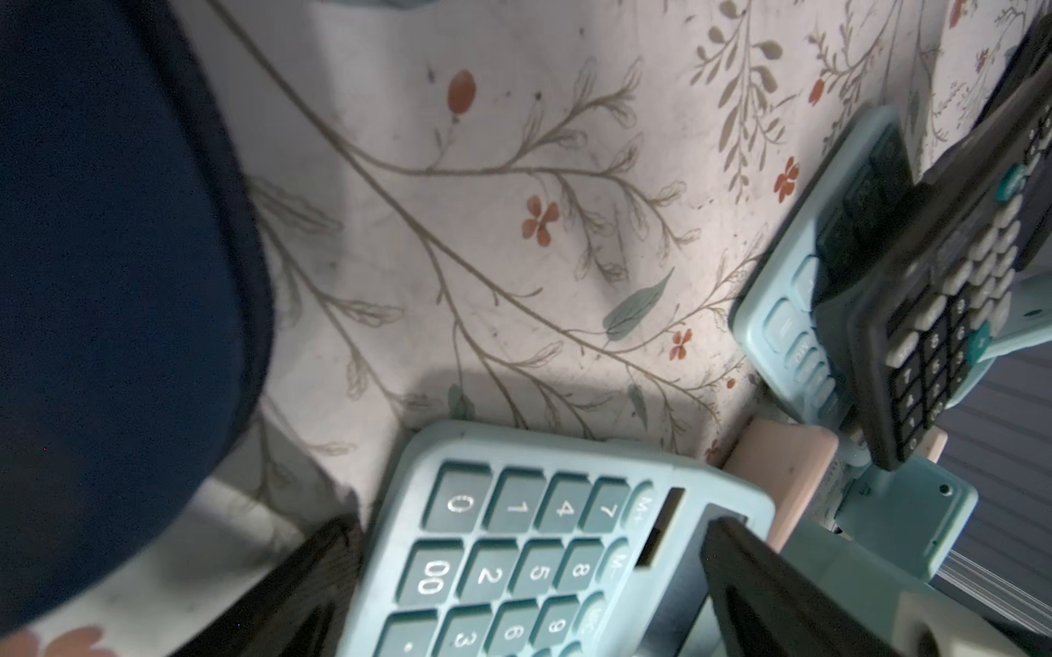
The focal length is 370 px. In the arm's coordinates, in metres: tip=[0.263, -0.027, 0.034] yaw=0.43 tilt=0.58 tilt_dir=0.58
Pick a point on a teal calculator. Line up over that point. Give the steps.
Teal calculator: pixel (535, 548)
Where the gripper would land: (511, 517)
Error right in the image ≈ 0.007 m
Error up in the image ≈ -0.014 m
Image right, in the arm's axes = (cos(yaw), sin(yaw)) = (cos(0.43), sin(0.43)) = (0.909, 0.417)
Image up, in the arm's axes = (-sin(yaw), cos(yaw)) = (-0.417, 0.909)
Move = error right × image right + error up × image up = 0.007 × (0.909, 0.417) + (-0.014) × (-0.417, 0.909) = (0.012, -0.010) m
New position = tip + move = (0.263, -0.027) + (0.012, -0.010) = (0.275, -0.037) m
Distance to move = √(0.012² + (-0.010)²) = 0.016 m
Lined up before the move (within 0.02 m)? 0.016 < 0.02, so yes
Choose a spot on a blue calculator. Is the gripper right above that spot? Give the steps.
Blue calculator: pixel (867, 179)
Where the gripper would land: (511, 517)
Error right in the image ≈ 0.181 m
Error up in the image ≈ 0.078 m
Image right, in the arm's axes = (cos(yaw), sin(yaw)) = (cos(0.43), sin(0.43)) = (0.909, 0.417)
Image up, in the arm's axes = (-sin(yaw), cos(yaw)) = (-0.417, 0.909)
Move = error right × image right + error up × image up = 0.181 × (0.909, 0.417) + 0.078 × (-0.417, 0.909) = (0.132, 0.146) m
New position = tip + move = (0.263, -0.027) + (0.132, 0.146) = (0.395, 0.119) m
Distance to move = √(0.132² + 0.146²) = 0.197 m
Lined up (within 0.02 m)? 0.197 ≥ 0.02, so no
